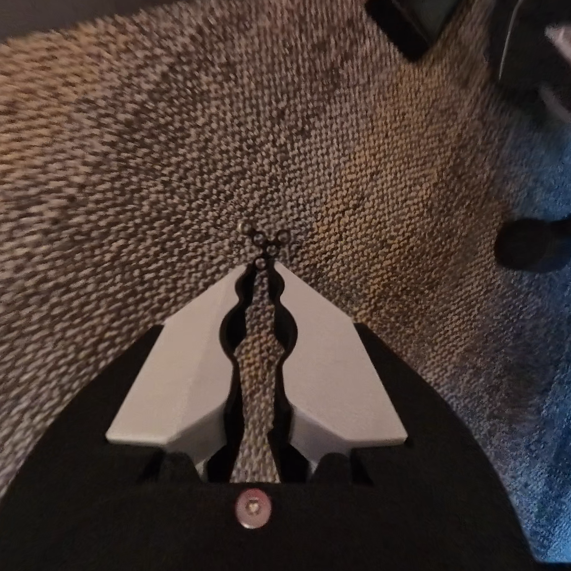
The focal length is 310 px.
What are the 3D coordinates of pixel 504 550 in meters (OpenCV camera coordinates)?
(0.034, 0.042, 0.050)

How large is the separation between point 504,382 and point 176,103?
1.576ft

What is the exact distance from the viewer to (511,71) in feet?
1.26

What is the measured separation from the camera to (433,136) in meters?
0.36

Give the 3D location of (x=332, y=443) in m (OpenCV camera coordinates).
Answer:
(0.010, 0.034, 0.066)

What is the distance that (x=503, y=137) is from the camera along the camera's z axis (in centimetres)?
41.2

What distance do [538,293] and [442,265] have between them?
0.18 metres

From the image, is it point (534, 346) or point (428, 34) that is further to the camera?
point (534, 346)

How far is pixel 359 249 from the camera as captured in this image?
320 millimetres

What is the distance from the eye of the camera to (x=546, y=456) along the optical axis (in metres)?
0.44

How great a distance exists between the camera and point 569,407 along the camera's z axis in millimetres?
467

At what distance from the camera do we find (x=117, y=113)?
0.743 ft

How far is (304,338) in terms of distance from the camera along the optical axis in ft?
0.30

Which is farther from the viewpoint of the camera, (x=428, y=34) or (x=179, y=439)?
(x=428, y=34)

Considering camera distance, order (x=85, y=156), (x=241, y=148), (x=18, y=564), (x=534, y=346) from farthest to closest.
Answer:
(x=534, y=346) > (x=241, y=148) > (x=85, y=156) > (x=18, y=564)

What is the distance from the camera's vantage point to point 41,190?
20.5cm

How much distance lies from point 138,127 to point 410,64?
0.30 metres

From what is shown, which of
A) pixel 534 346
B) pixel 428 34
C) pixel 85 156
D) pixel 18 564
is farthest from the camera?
pixel 534 346

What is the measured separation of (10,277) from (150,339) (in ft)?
0.61

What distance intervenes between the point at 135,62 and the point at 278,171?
0.450ft

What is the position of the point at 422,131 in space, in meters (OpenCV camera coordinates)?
(0.148, -0.169, 0.356)

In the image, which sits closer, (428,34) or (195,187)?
(195,187)

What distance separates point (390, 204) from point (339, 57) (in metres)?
0.15
